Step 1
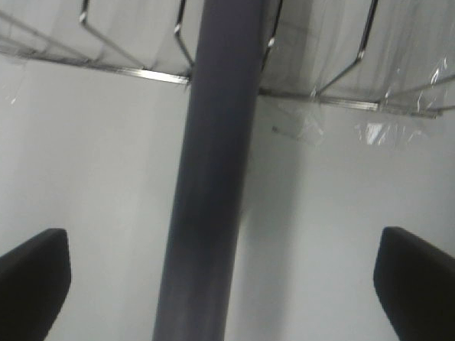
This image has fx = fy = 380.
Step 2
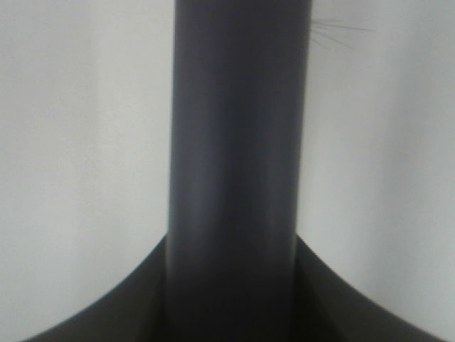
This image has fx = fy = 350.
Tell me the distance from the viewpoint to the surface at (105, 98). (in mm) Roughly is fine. 252
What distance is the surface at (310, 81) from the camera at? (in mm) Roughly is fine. 263
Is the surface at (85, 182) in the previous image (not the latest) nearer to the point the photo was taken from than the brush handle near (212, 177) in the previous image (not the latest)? No.
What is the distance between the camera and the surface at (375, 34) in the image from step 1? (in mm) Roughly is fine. 239
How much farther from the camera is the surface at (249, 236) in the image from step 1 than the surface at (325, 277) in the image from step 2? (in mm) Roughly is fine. 178
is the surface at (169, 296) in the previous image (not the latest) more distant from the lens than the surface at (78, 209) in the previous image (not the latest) No.
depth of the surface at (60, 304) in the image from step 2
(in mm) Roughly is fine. 283
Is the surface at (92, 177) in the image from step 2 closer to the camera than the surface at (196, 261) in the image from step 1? No.
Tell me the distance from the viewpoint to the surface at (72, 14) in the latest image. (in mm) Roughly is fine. 239
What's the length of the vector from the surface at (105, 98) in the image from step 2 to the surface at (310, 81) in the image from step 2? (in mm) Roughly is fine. 148
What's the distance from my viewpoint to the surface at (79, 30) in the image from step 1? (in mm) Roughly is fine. 249
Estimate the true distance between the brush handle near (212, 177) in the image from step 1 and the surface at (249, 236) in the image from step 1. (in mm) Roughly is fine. 115
